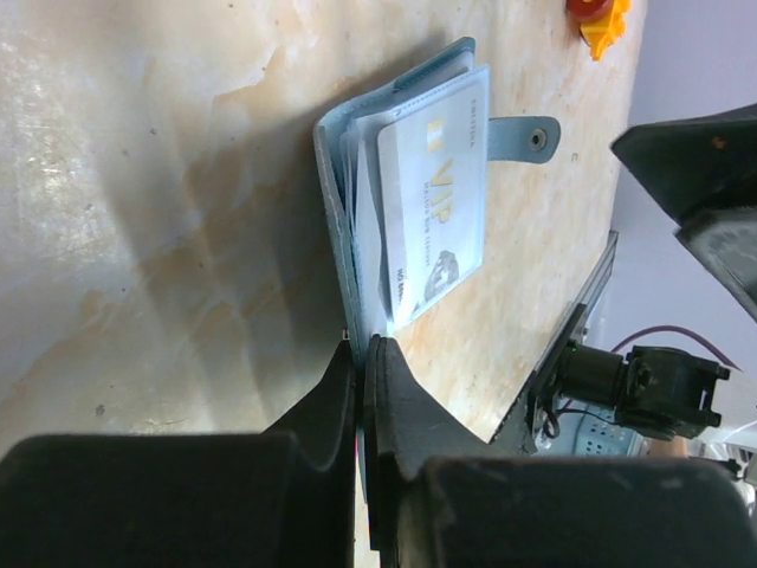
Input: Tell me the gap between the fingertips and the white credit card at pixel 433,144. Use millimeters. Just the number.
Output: 77
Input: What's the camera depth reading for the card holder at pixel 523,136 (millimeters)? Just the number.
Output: 219
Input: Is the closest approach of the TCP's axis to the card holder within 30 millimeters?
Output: Nope.
